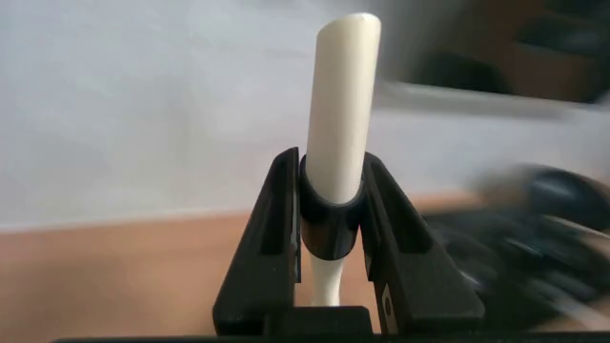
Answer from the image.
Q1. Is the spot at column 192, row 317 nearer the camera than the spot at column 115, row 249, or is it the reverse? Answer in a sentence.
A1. It's the spot at column 192, row 317.

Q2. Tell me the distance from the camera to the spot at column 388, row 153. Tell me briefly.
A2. Around 89.3 cm.

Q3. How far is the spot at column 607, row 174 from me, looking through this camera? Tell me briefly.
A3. Maybe 111.9 cm.

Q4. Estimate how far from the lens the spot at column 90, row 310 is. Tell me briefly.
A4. Somewhere near 50.7 cm.

